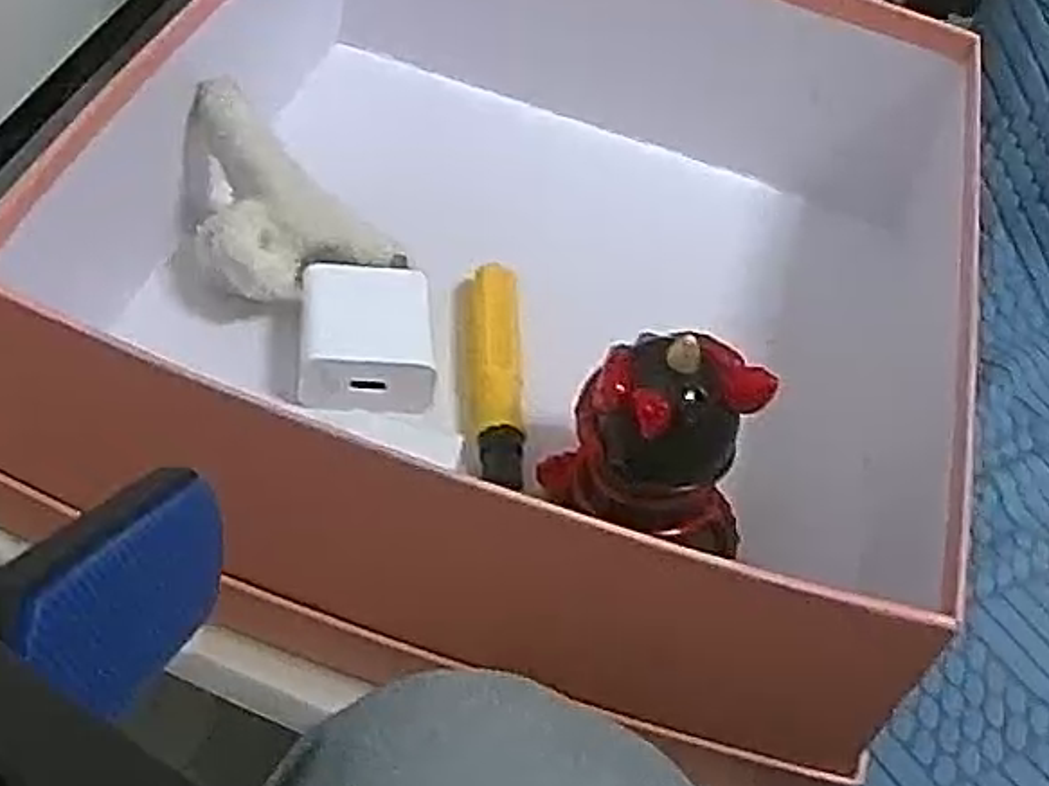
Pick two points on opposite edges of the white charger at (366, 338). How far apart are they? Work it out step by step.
Physical span ≈ 5.2 cm
Opposite edges: (300, 334), (436, 344)
Apparent span = √((436 − 300)² + (344 − 334)²) = 136 px
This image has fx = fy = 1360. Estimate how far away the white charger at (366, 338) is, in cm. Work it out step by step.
Distance = focal length × physical span / apparent span = 1360 × 5.2 / 136 = 52.0 cm
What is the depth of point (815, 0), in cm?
62.7
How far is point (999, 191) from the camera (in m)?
0.667
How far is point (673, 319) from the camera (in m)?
0.602
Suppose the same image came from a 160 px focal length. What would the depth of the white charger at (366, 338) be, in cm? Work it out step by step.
Distance = focal length × physical span / apparent span = 160 × 5.2 / 136 = 6.1 cm
